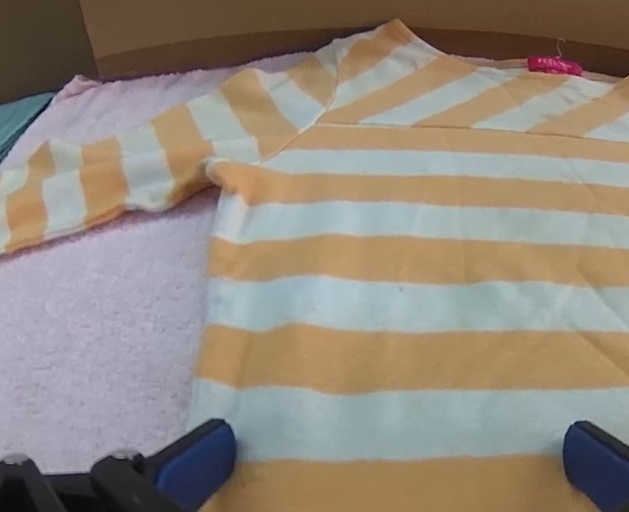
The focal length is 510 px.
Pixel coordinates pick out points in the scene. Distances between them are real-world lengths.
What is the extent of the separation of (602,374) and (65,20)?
0.453 m

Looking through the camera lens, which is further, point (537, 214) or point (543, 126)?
point (543, 126)

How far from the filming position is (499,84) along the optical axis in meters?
0.294

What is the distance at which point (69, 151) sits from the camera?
0.282 metres

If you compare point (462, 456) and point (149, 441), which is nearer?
point (462, 456)

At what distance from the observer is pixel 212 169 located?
0.732 ft

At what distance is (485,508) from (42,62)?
1.581 feet

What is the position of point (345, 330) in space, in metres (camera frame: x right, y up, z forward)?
(0.010, -0.024, 0.166)

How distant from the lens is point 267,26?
13.40 inches

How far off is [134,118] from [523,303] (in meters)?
0.271

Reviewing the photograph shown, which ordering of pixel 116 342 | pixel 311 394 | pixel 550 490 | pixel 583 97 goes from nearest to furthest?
pixel 550 490, pixel 311 394, pixel 116 342, pixel 583 97

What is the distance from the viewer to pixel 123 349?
179 millimetres

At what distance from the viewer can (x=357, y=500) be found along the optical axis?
12.4 cm

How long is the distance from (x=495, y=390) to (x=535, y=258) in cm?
6.4

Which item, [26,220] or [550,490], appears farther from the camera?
[26,220]

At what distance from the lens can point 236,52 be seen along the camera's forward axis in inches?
14.02

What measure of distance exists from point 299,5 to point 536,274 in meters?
0.254

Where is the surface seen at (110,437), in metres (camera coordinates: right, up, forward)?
(-0.069, -0.057, 0.152)

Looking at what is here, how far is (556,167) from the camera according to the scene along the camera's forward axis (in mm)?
226

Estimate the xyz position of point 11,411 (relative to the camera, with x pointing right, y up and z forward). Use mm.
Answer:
(-118, -54, 163)

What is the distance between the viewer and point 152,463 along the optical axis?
0.097 m

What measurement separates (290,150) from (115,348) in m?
0.129

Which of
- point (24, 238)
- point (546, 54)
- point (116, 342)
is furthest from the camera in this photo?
point (546, 54)
